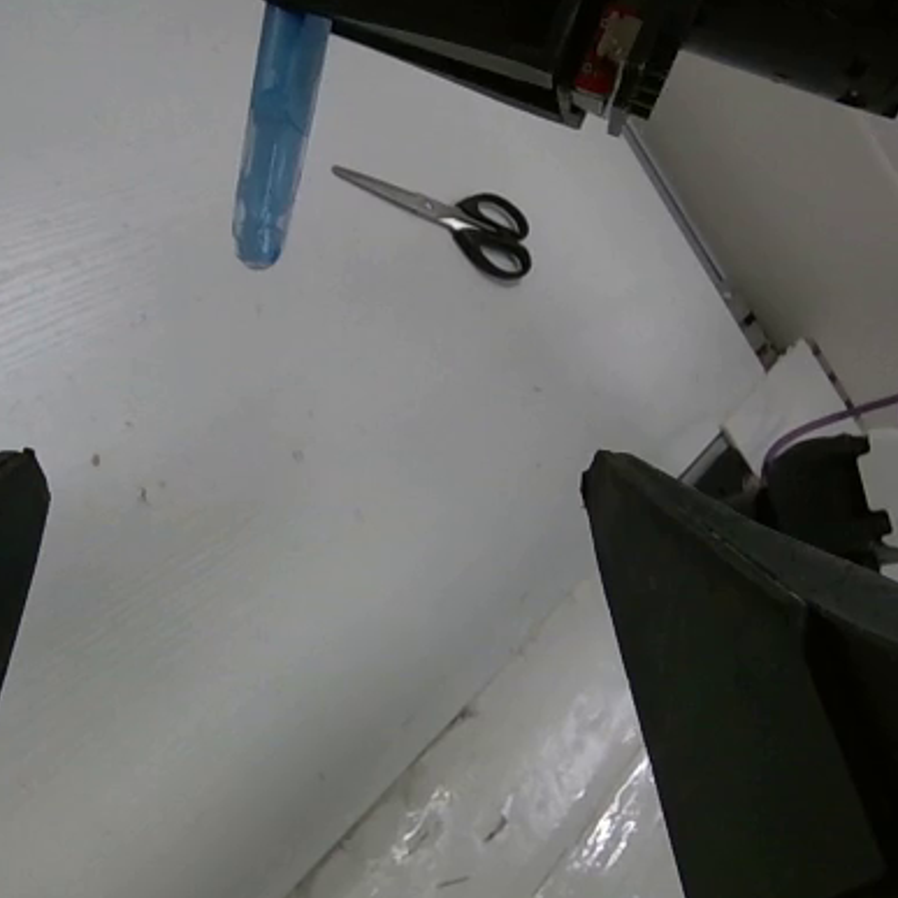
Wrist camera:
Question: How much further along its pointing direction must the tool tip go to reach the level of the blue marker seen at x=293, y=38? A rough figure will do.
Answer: Around 12 centimetres forward.

